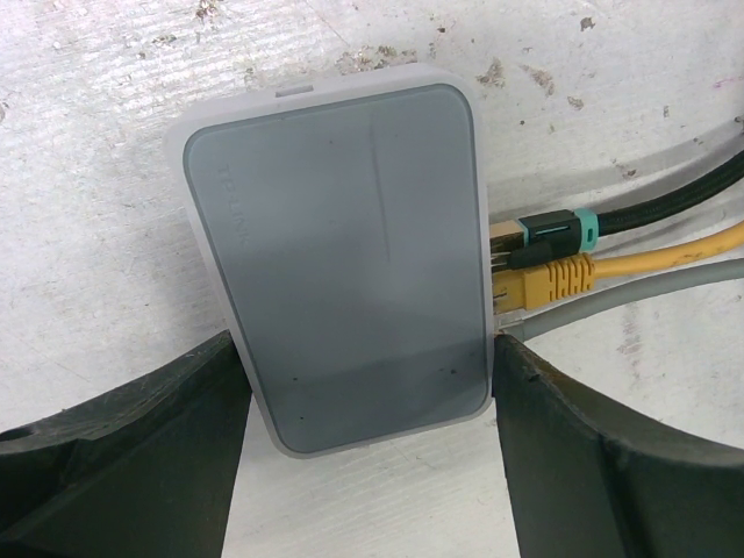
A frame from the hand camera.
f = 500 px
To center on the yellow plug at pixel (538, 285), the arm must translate right.
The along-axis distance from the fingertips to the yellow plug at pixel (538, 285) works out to 1.0 cm.
